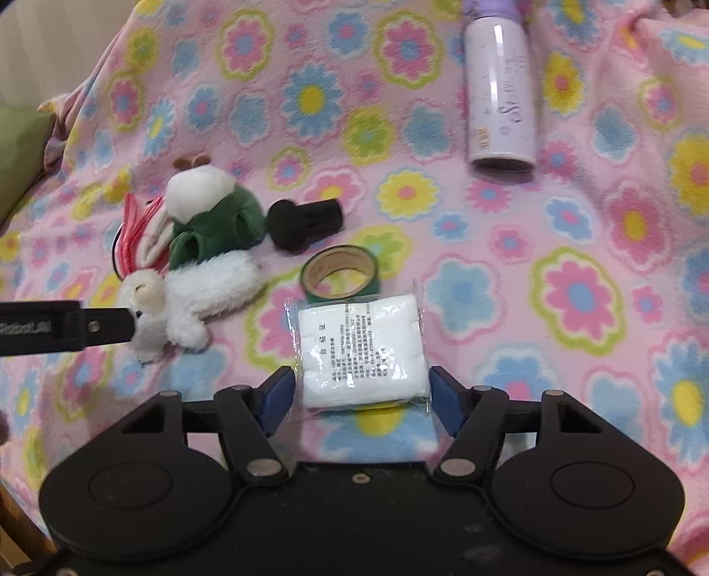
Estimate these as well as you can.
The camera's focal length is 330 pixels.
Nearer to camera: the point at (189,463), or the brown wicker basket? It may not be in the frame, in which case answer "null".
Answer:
null
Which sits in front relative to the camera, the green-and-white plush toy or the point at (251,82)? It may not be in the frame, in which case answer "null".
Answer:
The green-and-white plush toy
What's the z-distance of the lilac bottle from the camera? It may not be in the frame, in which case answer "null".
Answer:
22.5 centimetres
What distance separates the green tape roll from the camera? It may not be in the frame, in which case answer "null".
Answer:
22.0 centimetres
